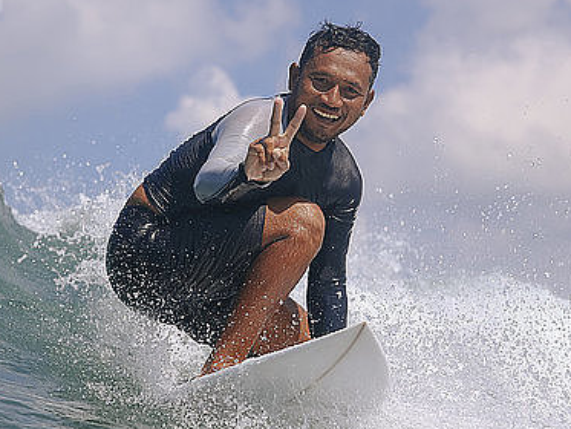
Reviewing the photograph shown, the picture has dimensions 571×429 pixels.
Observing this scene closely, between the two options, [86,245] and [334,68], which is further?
[86,245]

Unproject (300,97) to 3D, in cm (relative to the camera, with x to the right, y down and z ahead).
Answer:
(7, -54, 732)

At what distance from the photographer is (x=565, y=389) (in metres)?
12.0

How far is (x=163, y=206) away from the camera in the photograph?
7847 mm

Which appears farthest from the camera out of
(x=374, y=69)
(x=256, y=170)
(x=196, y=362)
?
(x=196, y=362)

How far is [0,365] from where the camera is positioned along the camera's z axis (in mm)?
8660

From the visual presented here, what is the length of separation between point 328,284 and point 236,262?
82 cm

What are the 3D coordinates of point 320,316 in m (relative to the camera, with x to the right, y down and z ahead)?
(0.18, 0.52, 8.06)

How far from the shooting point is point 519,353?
14.3 meters

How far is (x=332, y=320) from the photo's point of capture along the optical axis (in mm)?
8055

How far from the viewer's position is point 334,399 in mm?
6660

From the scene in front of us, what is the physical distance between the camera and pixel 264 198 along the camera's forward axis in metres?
7.35

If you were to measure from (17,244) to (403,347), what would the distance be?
34.7 ft

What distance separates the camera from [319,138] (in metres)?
7.39

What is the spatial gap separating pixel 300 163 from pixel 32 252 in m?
13.3

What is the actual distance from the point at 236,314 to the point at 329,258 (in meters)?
0.93

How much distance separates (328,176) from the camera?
24.8 feet

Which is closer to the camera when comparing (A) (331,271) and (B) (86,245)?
(A) (331,271)

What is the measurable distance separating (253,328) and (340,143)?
1.13 m

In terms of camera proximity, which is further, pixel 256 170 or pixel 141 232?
pixel 141 232

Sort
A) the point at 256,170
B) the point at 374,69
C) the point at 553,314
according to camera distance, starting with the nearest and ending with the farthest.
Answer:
the point at 256,170
the point at 374,69
the point at 553,314

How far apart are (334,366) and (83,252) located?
49.8 feet

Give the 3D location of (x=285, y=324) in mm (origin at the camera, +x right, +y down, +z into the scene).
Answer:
(0, 555, 8063)
